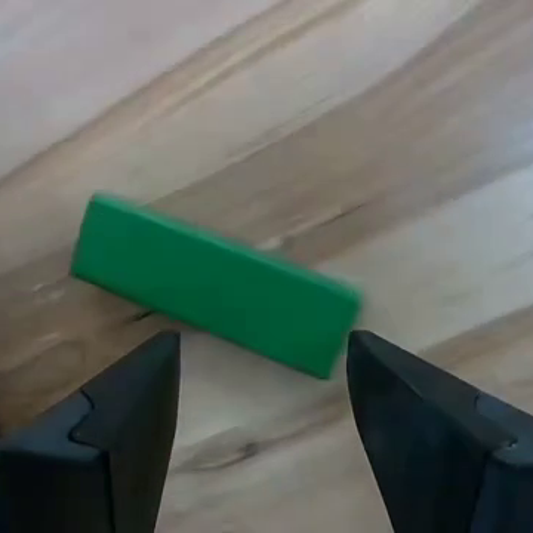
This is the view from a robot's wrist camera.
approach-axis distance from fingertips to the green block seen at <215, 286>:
0.02 meters
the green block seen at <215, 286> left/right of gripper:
left
